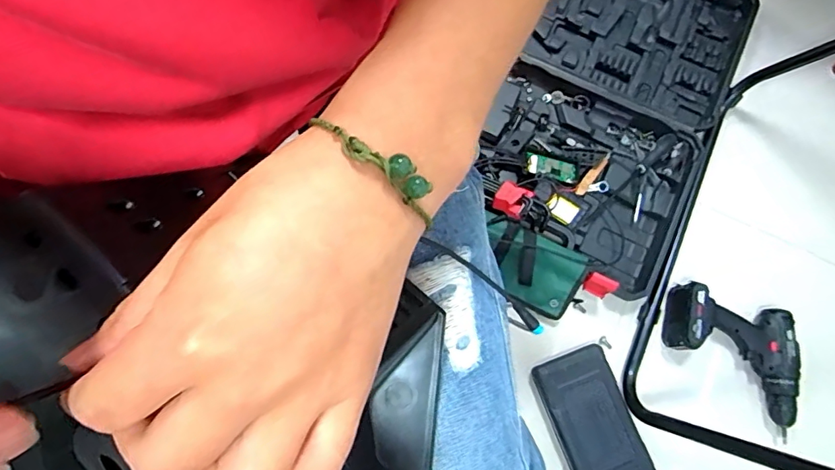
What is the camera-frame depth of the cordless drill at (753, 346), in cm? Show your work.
Edge pixels: (668, 292), (799, 393)
Physical size parallel to the image plane ≈ 26.1 cm
Size in the image = √((799 - 668)² + (393 - 292)²) = 165 px
Focal length ≈ 500 px
Distance = focal length × physical size / size in the image = 500 × 26.1 / 165 = 79.1 cm
